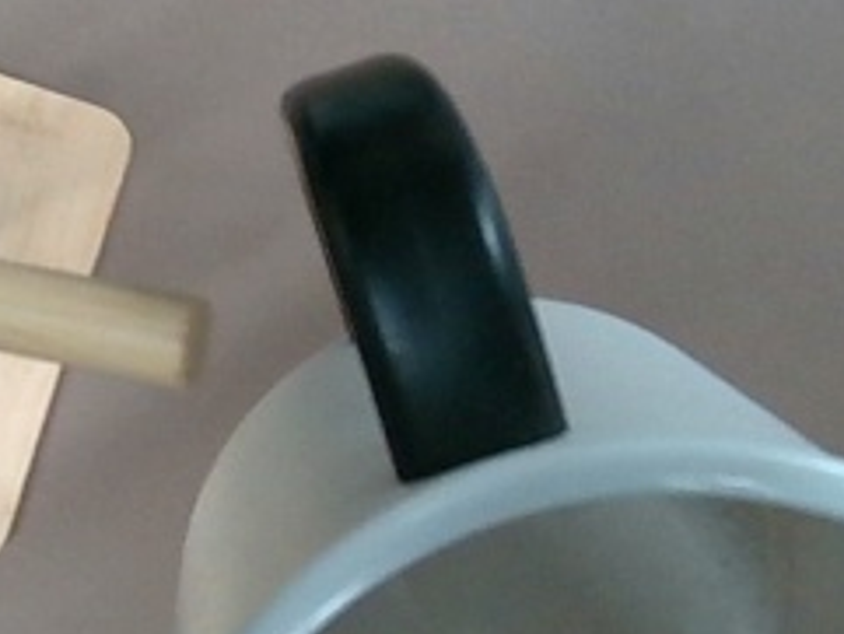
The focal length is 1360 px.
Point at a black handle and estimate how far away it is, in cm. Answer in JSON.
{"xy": [404, 204], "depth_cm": 12.1}
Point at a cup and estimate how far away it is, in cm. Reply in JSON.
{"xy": [530, 583], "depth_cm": 20.1}
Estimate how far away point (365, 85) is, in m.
0.13
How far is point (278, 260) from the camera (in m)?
0.48
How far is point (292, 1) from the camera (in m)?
0.49
